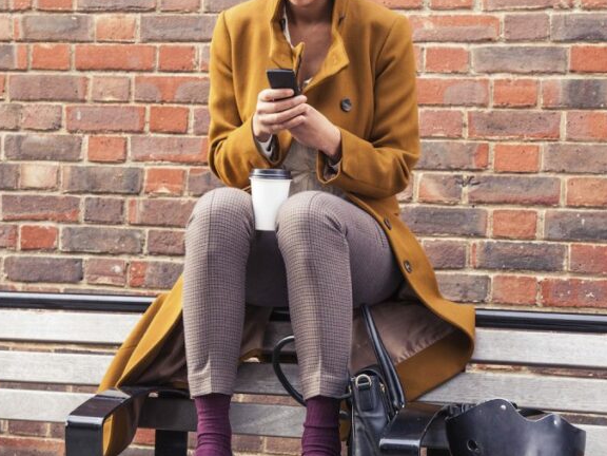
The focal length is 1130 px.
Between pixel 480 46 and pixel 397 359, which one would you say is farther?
pixel 480 46

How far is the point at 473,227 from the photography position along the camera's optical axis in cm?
329

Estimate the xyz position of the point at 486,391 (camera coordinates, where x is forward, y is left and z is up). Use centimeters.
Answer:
(257, -41, -37)

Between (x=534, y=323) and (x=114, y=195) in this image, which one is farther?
(x=114, y=195)

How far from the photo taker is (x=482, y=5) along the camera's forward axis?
10.7 ft

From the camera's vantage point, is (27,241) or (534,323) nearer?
(534,323)

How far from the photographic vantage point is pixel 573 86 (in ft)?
10.5

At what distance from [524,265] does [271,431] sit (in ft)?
3.34

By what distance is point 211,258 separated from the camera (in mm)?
2276

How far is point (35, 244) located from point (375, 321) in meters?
1.45

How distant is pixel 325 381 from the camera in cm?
223

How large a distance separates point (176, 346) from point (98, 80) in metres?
1.24

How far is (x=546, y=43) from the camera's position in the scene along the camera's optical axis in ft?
10.6

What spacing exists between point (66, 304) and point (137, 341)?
327 millimetres

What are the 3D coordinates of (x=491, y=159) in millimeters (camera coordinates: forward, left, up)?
(3275, -545, 197)

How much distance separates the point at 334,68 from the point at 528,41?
0.97 meters

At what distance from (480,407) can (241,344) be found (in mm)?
625

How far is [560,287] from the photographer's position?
3230 millimetres

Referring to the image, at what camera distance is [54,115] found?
3539 millimetres

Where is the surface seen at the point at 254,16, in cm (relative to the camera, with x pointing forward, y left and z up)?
(262, 11, 49)

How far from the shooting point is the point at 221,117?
2.64m
